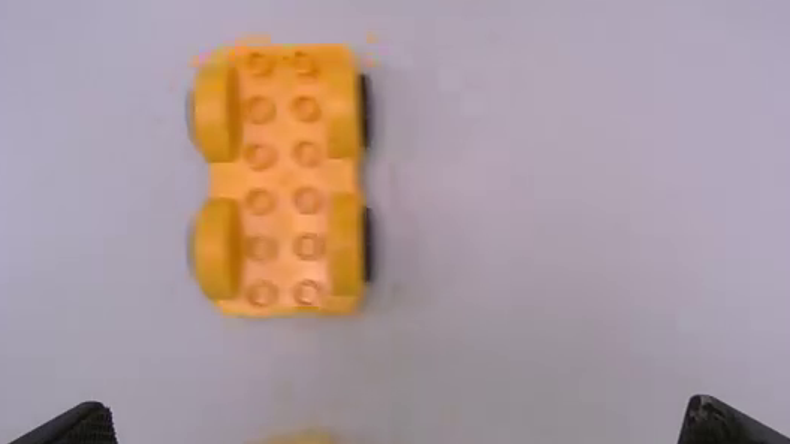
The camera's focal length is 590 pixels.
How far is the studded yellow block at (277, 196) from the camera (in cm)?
20.0
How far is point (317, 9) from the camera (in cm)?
22.3
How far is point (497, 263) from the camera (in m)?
0.22
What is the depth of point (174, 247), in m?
0.22
